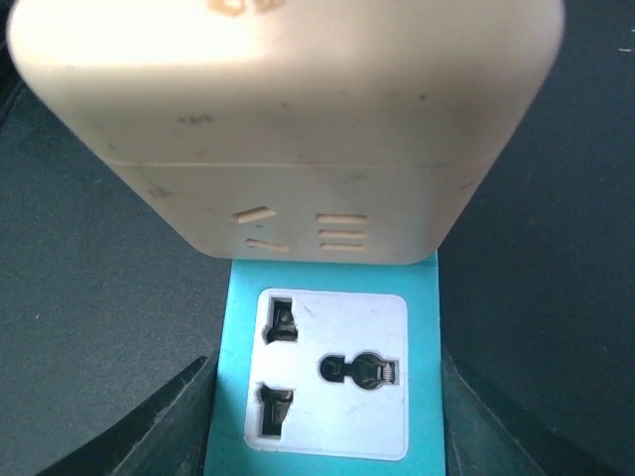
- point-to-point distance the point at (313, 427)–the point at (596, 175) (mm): 153
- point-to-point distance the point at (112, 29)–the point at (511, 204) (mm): 148
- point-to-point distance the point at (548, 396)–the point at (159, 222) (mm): 145
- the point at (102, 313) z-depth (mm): 133
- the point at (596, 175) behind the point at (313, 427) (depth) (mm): 77
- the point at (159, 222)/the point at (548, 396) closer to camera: point at (548, 396)
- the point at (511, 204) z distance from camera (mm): 151
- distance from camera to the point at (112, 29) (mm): 39
